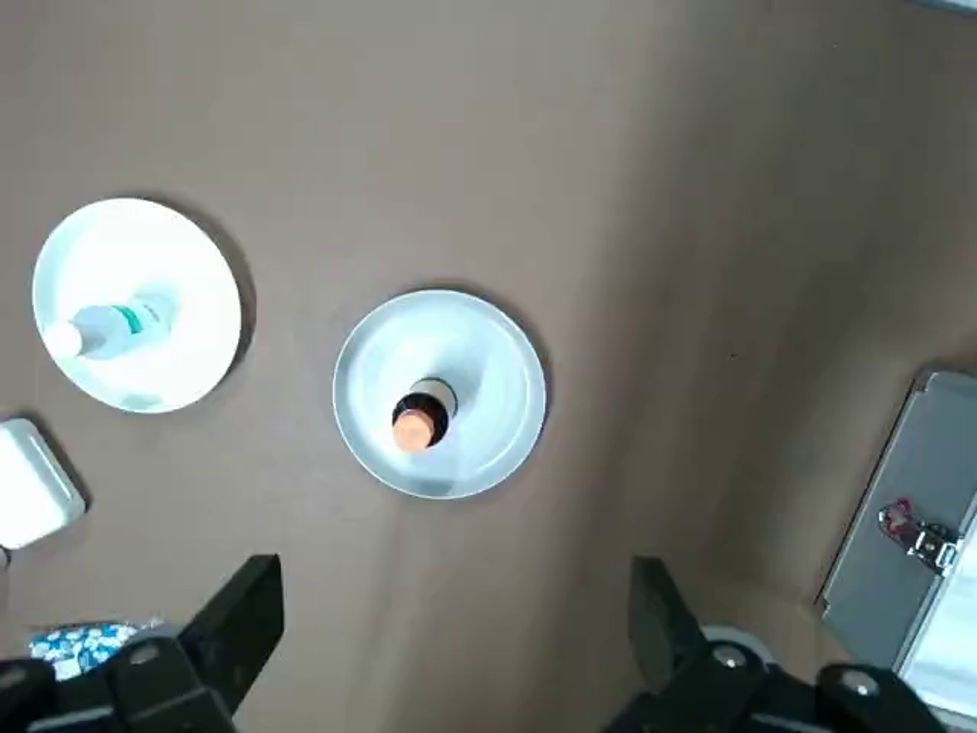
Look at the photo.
fingertip-to-gray plate at (492, 338) displacement ... Right: 0.00 meters, up: 0.04 meters, forward: 0.36 meters
the iodophor at (426, 414) lateral offset from jaws ... Left: 0.04 meters
remaining end effector advance to the iodophor at (426, 414) ... 0.28 meters
